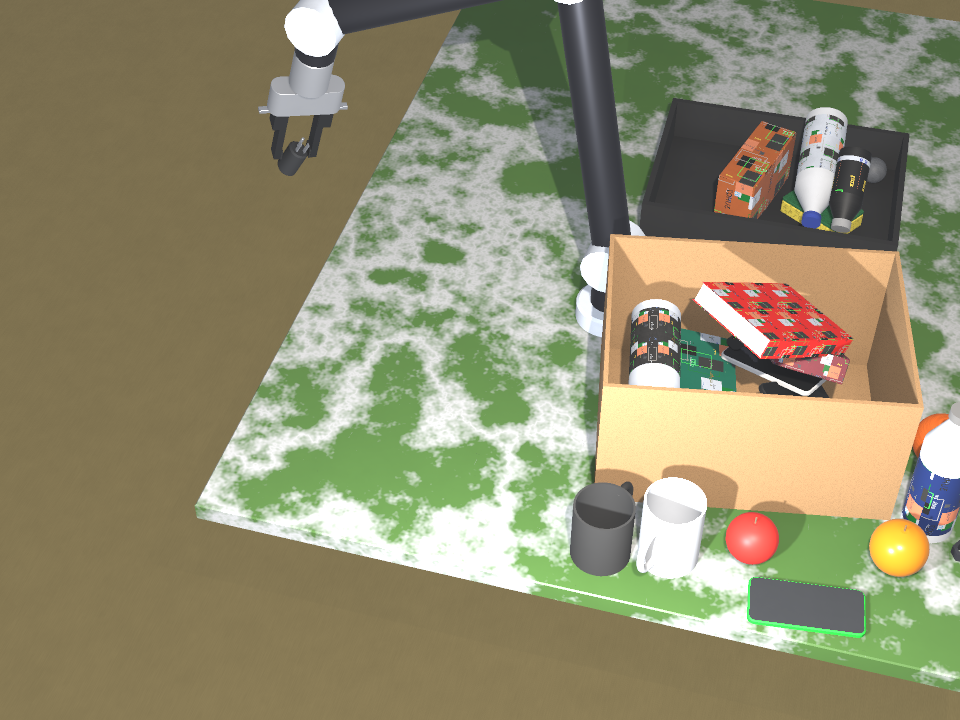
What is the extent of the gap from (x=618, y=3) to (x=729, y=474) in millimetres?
1279

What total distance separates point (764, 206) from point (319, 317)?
29.84 inches

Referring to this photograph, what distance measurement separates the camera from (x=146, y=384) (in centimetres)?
308.7

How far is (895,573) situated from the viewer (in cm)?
196.0

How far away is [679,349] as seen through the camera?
2.100 meters

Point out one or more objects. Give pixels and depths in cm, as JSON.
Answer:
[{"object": "bottle", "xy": [655, 344], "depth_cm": 207.7}, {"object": "book", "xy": [772, 320], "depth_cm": 197.9}]

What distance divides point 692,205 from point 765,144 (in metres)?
0.154

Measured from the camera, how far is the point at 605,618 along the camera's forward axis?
105.57 inches

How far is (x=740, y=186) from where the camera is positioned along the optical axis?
2423 mm

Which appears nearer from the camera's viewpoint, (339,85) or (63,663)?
(339,85)

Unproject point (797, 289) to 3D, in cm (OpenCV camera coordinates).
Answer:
(45.2, -10.0, 217.1)

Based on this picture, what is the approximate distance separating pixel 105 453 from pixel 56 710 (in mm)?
575

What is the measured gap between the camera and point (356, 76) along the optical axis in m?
3.866

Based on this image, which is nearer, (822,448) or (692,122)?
(822,448)

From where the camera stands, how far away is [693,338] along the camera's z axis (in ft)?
7.179

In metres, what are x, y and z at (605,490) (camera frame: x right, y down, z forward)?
(0.163, 0.170, 1.985)

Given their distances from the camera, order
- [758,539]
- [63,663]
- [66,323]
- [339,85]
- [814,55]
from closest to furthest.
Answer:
1. [758,539]
2. [339,85]
3. [63,663]
4. [814,55]
5. [66,323]

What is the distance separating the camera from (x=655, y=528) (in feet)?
6.318
